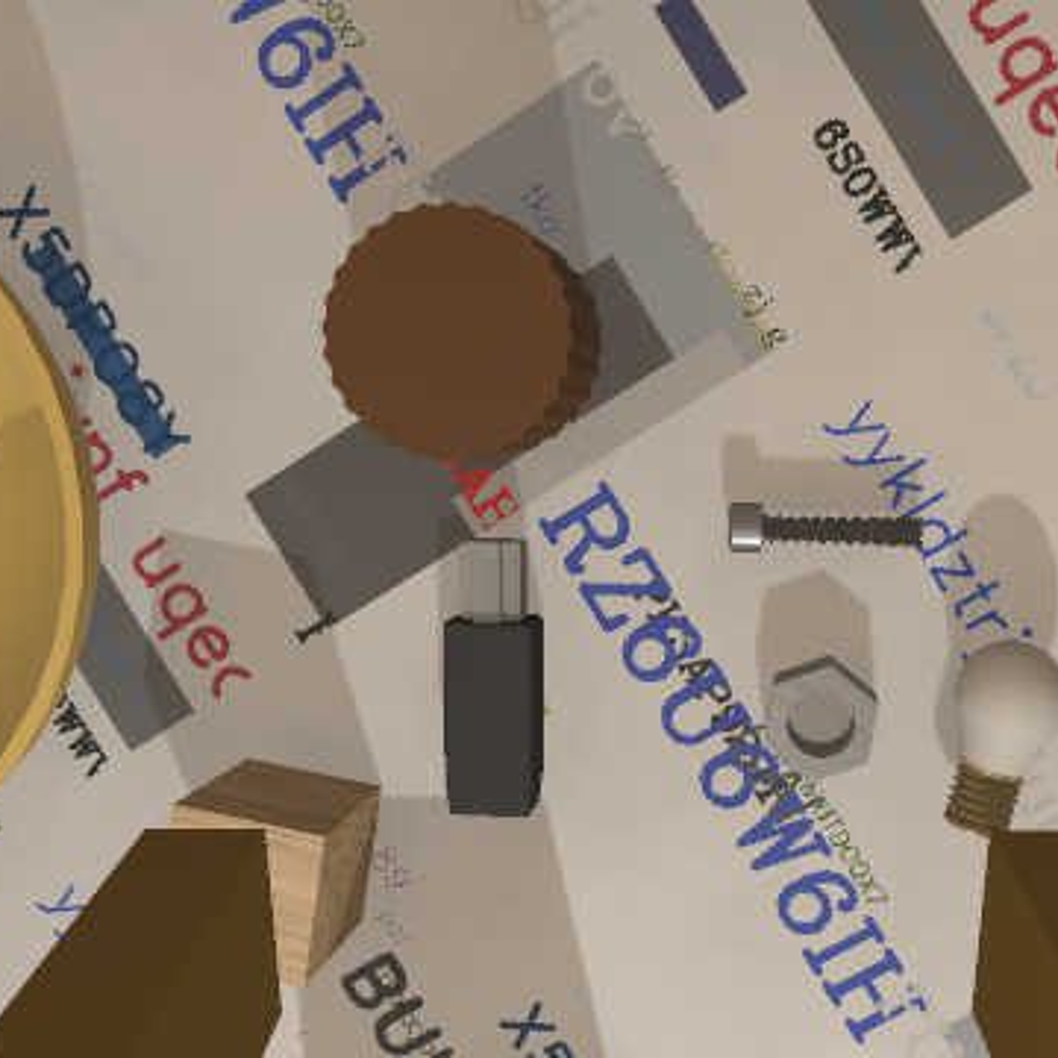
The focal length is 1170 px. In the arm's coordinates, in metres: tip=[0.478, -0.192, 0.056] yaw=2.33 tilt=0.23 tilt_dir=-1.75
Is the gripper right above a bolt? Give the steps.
Bolt: at (818, 530)
Going straight down, the gripper lands at: (702, 701)
Gap right in the picture ≈ 0.022 m
Gap up in the picture ≈ 0.035 m
Picture right, in the arm's axes = (cos(yaw), sin(yaw)) = (cos(2.33), sin(2.33)) = (-0.688, 0.725)
Picture up, in the arm's axes = (-sin(yaw), cos(yaw)) = (-0.725, -0.688)
Move = gap right × picture right + gap up × picture up = 0.022 × (-0.688, 0.725) + 0.035 × (-0.725, -0.688) = (-0.041, -0.008) m
Target = tip + move = (0.478, -0.192) + (-0.041, -0.008) = (0.437, -0.200) m
Length of the move = √((-0.041)² + (-0.008)²) = 0.042 m
Lined up (within 0.02 m)? 0.042 ≥ 0.02, so no
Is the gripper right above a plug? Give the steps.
Plug: at (495, 683)
Going straight down, the gripper lands at: (702, 701)
Gap right in the picture ≈ -0.038 m
Gap up in the picture ≈ 0.005 m
Picture right, in the arm's axes = (cos(yaw), sin(yaw)) = (cos(2.33), sin(2.33)) = (-0.688, 0.725)
Picture up, in the arm's axes = (-sin(yaw), cos(yaw)) = (-0.725, -0.688)
Move = gap right × picture right + gap up × picture up = -0.038 × (-0.688, 0.725) + 0.005 × (-0.725, -0.688) = (0.023, -0.031) m
Target = tip + move = (0.478, -0.192) + (0.023, -0.031) = (0.501, -0.223) m
Length of the move = √(0.023² + (-0.031)²) = 0.039 m
Lined up (within 0.02 m)? 0.039 ≥ 0.02, so no
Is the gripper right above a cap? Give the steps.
Cap: at (459, 333)
Going straight down, the gripper lands at: (702, 701)
Gap right in the picture ≈ -0.039 m
Gap up in the picture ≈ 0.068 m
Picture right, in the arm's axes = (cos(yaw), sin(yaw)) = (cos(2.33), sin(2.33)) = (-0.688, 0.725)
Picture up, in the arm's axes = (-sin(yaw), cos(yaw)) = (-0.725, -0.688)
Move = gap right × picture right + gap up × picture up = -0.039 × (-0.688, 0.725) + 0.068 × (-0.725, -0.688) = (-0.022, -0.075) m
Target = tip + move = (0.478, -0.192) + (-0.022, -0.075) = (0.456, -0.267) m
Length of the move = √((-0.022)² + (-0.075)²) = 0.078 m
Lined up (within 0.02 m)? 0.078 ≥ 0.02, so no
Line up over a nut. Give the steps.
Nut: at (812, 750)
Going straight down, the gripper lands at: (702, 701)
Gap right in the picture ≈ 0.021 m
Gap up in the picture ≈ -0.007 m
Picture right, in the arm's axes = (cos(yaw), sin(yaw)) = (cos(2.33), sin(2.33)) = (-0.688, 0.725)
Picture up, in the arm's axes = (-sin(yaw), cos(yaw)) = (-0.725, -0.688)
Move = gap right × picture right + gap up × picture up = 0.021 × (-0.688, 0.725) + (-0.007) × (-0.725, -0.688) = (-0.009, 0.020) m
Target = tip + move = (0.478, -0.192) + (-0.009, 0.020) = (0.469, -0.172) m
Length of the move = √((-0.009)² + 0.020²) = 0.022 m
Lined up before the move (within 0.02 m)? 0.022 ≥ 0.02, so no
